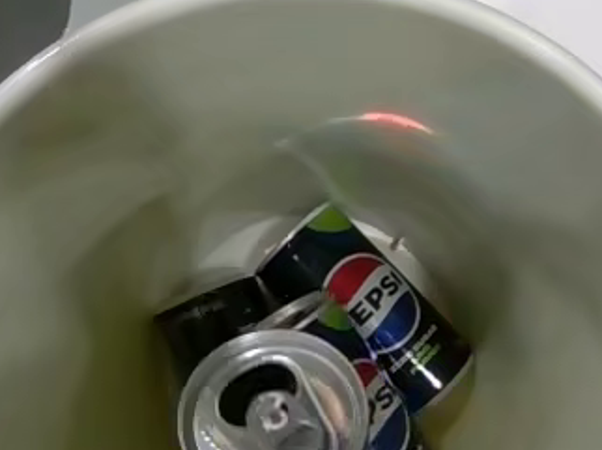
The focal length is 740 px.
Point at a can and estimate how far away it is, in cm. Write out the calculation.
Position in the image: (421, 353)
Opposite edges: (289, 235), (446, 392)
Size in the image = sqrt((446 - 289)^2 + (392 - 235)^2) = 222 px
Real size: about 10.3 cm
Depth = focal length * real size / size in the image = 740 * 10.3 / 222 = 34.3 cm
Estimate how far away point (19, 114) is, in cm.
17.4
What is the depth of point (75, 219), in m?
0.239
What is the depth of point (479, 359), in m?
0.353
